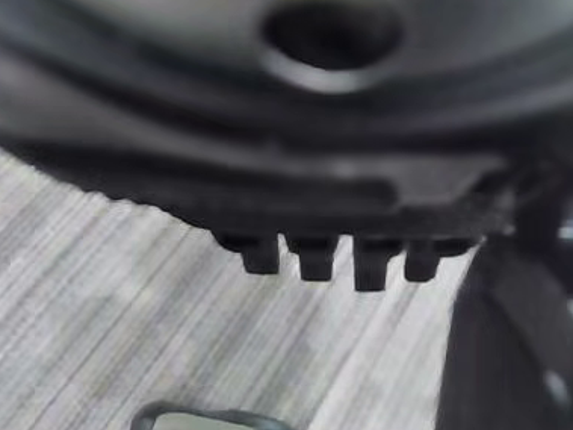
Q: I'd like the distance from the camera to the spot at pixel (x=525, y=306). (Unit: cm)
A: Estimated at 4.3 centimeters.
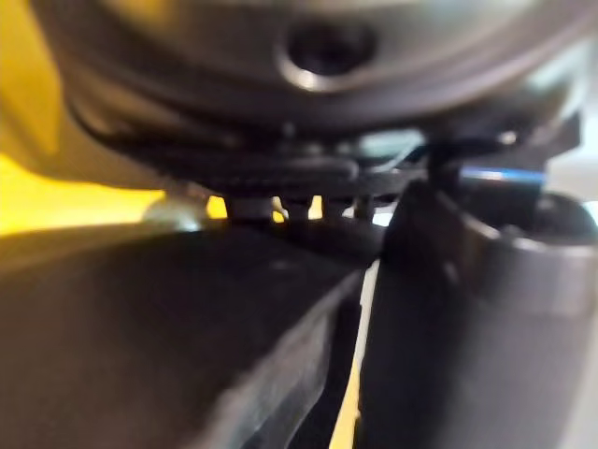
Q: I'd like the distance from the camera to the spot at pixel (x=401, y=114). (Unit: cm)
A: Estimated at 4.9 centimeters.
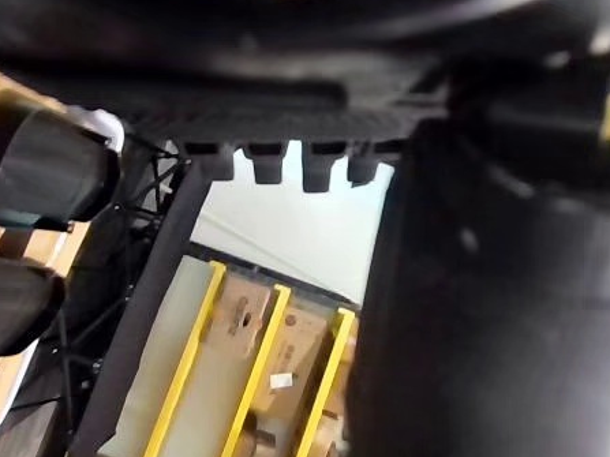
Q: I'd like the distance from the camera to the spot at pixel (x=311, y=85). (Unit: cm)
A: Estimated at 5.3 centimeters.
